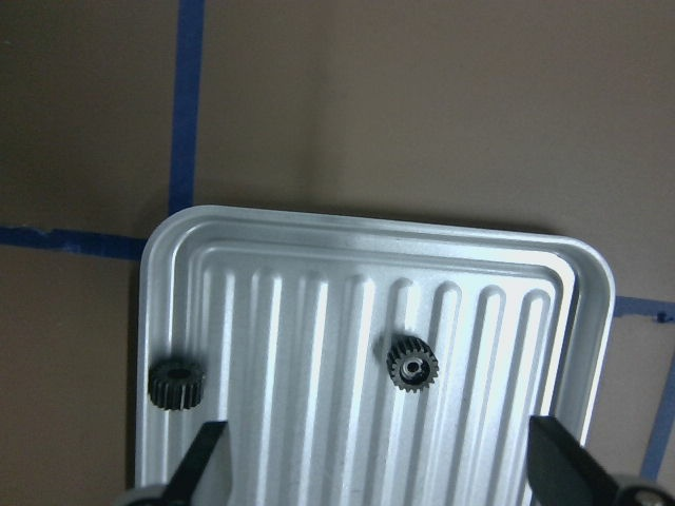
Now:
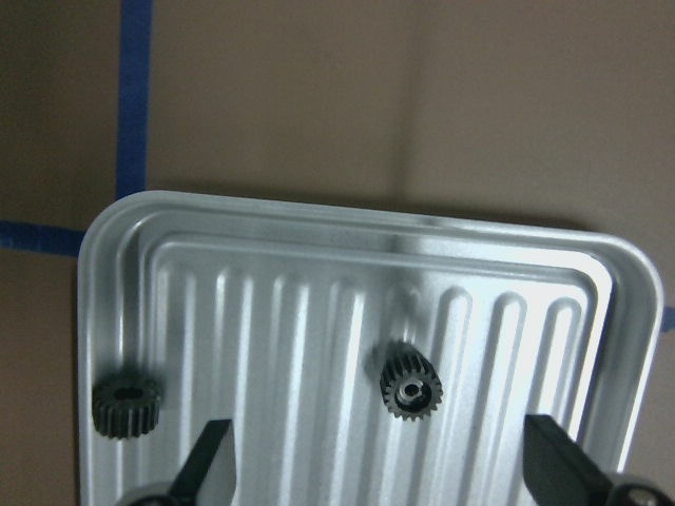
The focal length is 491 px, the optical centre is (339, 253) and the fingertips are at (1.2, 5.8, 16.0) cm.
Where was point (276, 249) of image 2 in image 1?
[301, 252]
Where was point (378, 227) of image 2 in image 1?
[384, 233]
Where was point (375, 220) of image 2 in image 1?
[383, 227]
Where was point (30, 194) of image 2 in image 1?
[95, 208]
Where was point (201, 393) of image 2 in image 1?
[237, 374]
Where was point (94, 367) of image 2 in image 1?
[150, 351]
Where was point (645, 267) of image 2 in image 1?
[600, 264]
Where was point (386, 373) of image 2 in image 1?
[392, 353]
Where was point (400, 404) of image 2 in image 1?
[403, 378]
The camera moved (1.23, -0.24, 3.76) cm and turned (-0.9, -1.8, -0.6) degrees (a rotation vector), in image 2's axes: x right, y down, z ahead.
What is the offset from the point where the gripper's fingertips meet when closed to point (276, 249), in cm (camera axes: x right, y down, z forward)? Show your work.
Same point in image 1: (301, 252)
Lens distortion: small
With the camera's turn undone = (301, 252) rotated by (0.9, 1.8, 0.6) degrees = (317, 244)
Disparity in x = 317 - 276 = 41 px
Pixels from centre = 317 - 339 = -22 px
Depth = (focal length · move right - pixels from centre · move ahead) / disparity = (491 · 1.23 - (-22) · 3.76) / 41 = (603.93 - (-82.72)) / 41 = 686.65 / 41 = 16.7 cm
Right of the camera = (x - centre x) · depth / focal length = (276 - 339) · 16.7 / 491 = -2.1 cm
Down from the camera = (y - centre y) · depth / focal length = (249 - 253) · 16.7 / 491 = -0.1 cm
Offset = (right, down, depth) - fingertips = (-2.1, -0.1, 16.7) - (1.2, 5.8, 16.0) = (-3.3, -5.9, 0.7) cm
If I closed now, would that point be between the fingertips? no
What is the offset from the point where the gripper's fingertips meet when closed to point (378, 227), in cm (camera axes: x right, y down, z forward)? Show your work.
Same point in image 1: (384, 233)
Lens distortion: small
With the camera's turn undone = (384, 233) rotated by (0.9, 1.8, 0.6) degrees = (400, 226)
Disparity in x = 400 - 378 = 22 px
Pixels from centre = 400 - 339 = 61 px
Depth = (focal length · move right - pixels from centre · move ahead) / disparity = (491 · 1.23 - 61 · 3.76) / 22 = (603.93 - 229.36) / 22 = 374.57 / 22 = 17.0 cm
Right of the camera = (x - centre x) · depth / focal length = (378 - 339) · 17.0 / 491 = 1.4 cm
Down from the camera = (y - centre y) · depth / focal length = (227 - 253) · 17.0 / 491 = -0.9 cm
Offset = (right, down, depth) - fingertips = (1.4, -0.9, 17.0) - (1.2, 5.8, 16.0) = (0.2, -6.7, 1.0) cm
If I closed now, would that point be between the fingertips? no
